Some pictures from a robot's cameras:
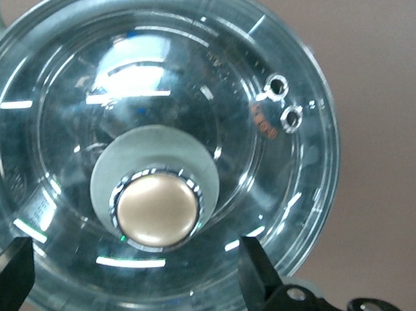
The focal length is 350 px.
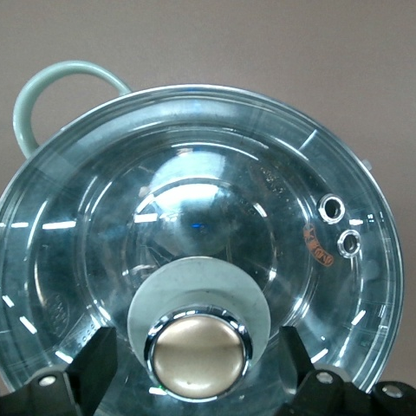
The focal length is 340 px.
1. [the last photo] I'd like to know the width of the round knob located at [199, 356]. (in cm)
3.8 centimetres
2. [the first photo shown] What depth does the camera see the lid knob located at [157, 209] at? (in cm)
16.4 centimetres
